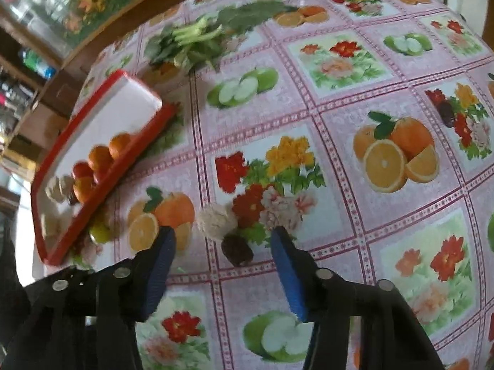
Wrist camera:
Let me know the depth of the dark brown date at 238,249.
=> 15.8 cm.
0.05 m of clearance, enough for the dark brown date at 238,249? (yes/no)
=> Yes.
